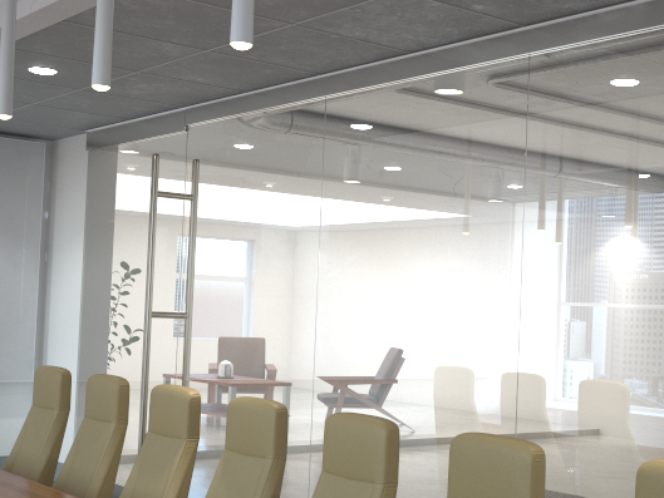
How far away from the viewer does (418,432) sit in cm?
692

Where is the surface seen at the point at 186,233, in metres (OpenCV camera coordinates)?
(-1.22, -0.12, 9.49)

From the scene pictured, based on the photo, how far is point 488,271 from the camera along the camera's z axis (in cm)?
651

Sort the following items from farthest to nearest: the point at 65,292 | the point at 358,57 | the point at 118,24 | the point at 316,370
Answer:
1. the point at 65,292
2. the point at 316,370
3. the point at 358,57
4. the point at 118,24

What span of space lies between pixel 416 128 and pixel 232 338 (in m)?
2.57

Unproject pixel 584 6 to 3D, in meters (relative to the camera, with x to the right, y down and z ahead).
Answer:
(1.35, -1.29, 5.88)

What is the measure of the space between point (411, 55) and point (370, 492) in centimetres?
357

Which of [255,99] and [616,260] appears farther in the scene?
[255,99]

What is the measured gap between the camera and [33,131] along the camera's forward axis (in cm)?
1141

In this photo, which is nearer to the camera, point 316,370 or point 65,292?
point 316,370

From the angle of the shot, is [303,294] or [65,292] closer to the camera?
[303,294]

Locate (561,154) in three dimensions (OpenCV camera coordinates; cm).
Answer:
(127, -52, 610)

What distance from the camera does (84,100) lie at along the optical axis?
9545 millimetres

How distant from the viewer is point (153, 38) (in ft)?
23.5

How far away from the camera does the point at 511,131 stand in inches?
253

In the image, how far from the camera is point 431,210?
6.97 meters

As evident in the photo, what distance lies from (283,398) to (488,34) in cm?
312

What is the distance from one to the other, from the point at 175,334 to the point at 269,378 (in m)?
1.51

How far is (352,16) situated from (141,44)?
1.67m

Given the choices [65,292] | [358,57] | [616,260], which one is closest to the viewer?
[616,260]

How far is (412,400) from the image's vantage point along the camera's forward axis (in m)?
6.99

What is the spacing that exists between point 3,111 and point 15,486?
6.18ft

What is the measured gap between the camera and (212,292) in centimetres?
908
